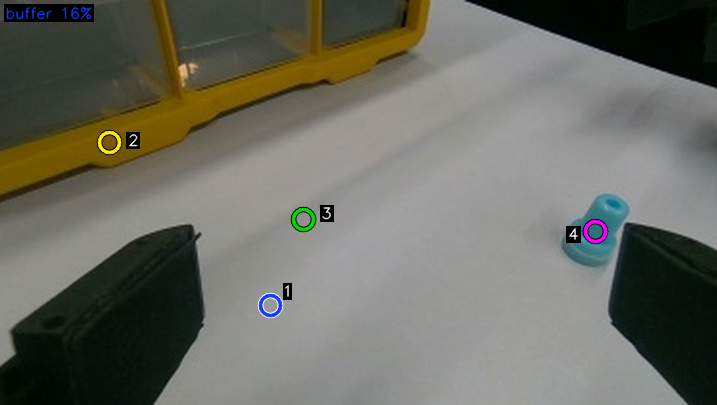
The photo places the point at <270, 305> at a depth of 19.8 centimeters.
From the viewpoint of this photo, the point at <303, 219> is 24.3 centimeters away.
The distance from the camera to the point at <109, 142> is 25.0 centimeters.
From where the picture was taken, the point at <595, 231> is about 22.7 centimeters away.
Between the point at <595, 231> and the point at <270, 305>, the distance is 17.6 centimeters.
